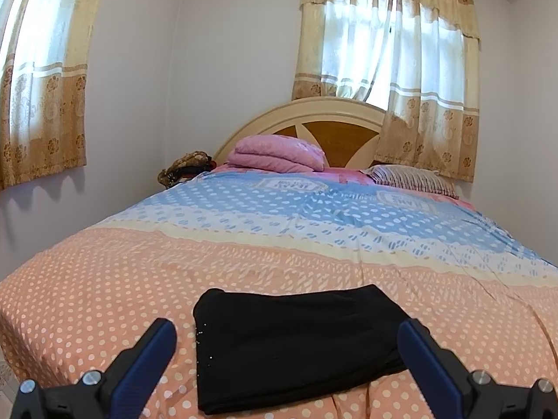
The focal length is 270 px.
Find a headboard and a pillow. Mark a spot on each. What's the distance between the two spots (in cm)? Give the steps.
Headboard: at (345, 127), depth ≈ 180.8 cm
Pillow: at (292, 149), depth ≈ 157.8 cm
Difference across the image ≈ 48.8 cm
Depth difference = 180.8 - 157.8 = 23.0 cm
Straight-line distance = √(difference across the image² + depth difference²) = √(48.8² + 23.0²) = 53.9 cm
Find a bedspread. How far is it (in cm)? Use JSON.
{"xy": [211, 212], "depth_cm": 80.3}
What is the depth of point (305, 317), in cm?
33.0
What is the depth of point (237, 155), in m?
1.61
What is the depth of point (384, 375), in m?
0.28
